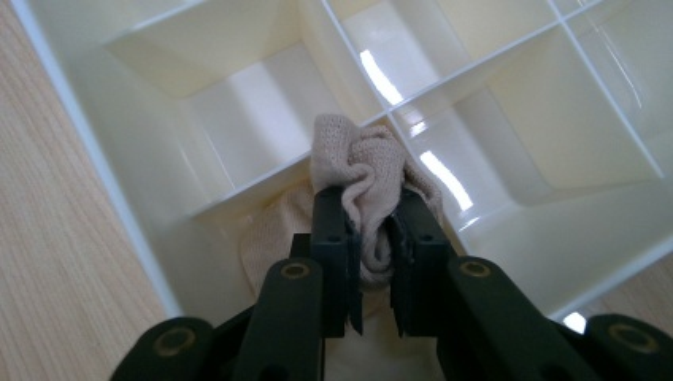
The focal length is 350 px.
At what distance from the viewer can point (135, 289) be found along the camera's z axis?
0.464 ft

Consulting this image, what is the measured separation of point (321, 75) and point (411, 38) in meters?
0.044

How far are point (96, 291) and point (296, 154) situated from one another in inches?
3.92

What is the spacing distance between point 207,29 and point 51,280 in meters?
0.119

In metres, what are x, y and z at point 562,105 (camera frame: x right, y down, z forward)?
(0.081, -0.030, 0.123)

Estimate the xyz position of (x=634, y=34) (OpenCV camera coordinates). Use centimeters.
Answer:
(12.5, -6.6, 14.4)

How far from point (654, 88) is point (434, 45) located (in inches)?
3.71

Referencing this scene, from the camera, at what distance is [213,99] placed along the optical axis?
148 mm

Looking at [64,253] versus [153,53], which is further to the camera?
[64,253]

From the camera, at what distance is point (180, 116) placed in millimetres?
146

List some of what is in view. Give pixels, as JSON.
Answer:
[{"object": "bunched beige cloth", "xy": [361, 170]}]

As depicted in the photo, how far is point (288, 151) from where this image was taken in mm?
147

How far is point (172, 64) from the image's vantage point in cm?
12.5

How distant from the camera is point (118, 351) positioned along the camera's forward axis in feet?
0.455

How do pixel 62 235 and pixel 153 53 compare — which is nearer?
pixel 153 53

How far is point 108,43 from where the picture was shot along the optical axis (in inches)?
4.06

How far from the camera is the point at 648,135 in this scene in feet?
0.495

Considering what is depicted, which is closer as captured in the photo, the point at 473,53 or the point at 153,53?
the point at 153,53
